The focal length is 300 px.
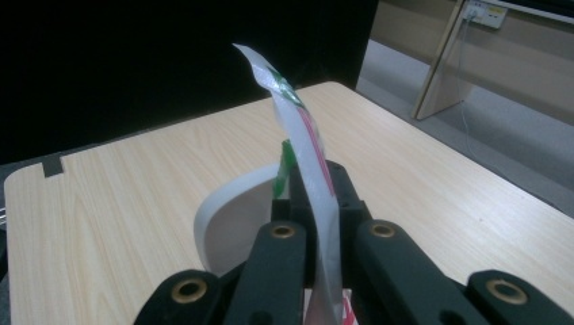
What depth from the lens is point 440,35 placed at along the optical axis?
1542 millimetres

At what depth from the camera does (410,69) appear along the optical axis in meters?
2.320

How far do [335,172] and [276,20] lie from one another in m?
1.141

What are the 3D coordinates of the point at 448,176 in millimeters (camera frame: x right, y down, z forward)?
(247, 22, 447)

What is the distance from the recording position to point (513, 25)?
4.264ft

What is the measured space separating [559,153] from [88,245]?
226.4 cm

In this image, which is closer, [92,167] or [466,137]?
[92,167]

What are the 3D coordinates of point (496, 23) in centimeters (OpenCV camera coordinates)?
(95.7, -63.4, 133.5)

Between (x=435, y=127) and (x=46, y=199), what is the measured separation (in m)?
1.892

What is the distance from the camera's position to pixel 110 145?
0.434 metres

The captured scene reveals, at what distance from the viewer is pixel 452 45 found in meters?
1.520

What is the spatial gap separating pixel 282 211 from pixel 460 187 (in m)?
0.433

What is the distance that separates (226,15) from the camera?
3.179ft

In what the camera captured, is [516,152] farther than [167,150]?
Yes

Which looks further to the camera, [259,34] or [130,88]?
[259,34]

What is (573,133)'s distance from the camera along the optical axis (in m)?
1.866

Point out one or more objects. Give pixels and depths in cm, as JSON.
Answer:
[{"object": "packet", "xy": [305, 145], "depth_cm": 9.0}, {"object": "container", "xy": [224, 209], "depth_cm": 14.6}, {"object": "table", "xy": [122, 203], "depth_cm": 35.7}]

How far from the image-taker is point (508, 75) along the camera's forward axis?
139.5 cm
